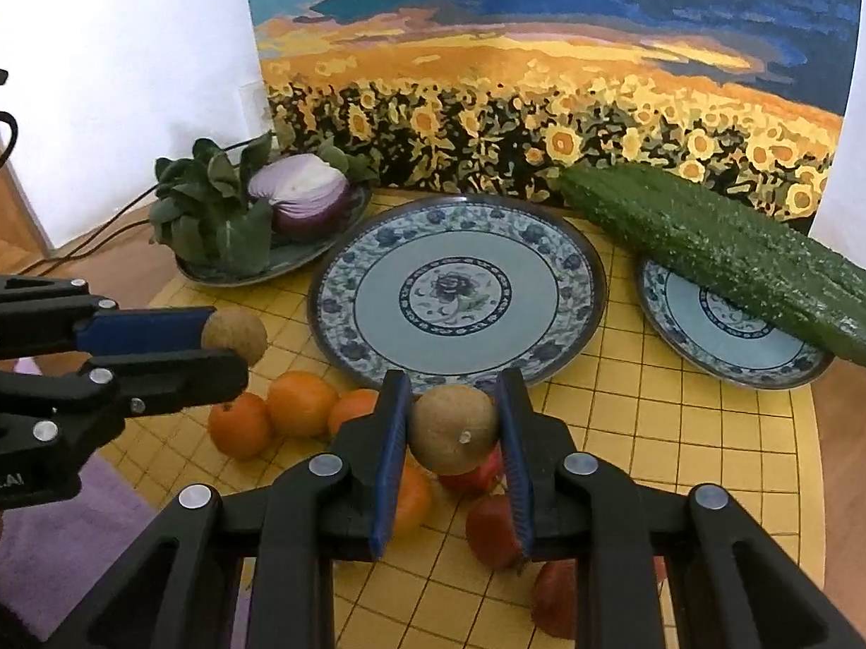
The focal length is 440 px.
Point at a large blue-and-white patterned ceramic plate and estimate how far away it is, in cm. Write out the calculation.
Location: (464, 288)
Edges: (310, 293), (605, 293)
Span in pixels = 605 − 310 = 295 px
Actual span ≈ 17.2 cm
Depth = focal length × actual span / span in pixels = 440 × 17.2 / 295 = 25.7 cm
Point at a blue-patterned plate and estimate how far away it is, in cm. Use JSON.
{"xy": [735, 346], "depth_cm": 20.8}
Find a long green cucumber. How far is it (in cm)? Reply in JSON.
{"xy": [652, 221], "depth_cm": 23.0}
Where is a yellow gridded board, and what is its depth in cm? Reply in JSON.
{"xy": [433, 626], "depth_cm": 12.6}
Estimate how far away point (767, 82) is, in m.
0.22
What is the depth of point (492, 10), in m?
0.26
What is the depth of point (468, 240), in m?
0.30
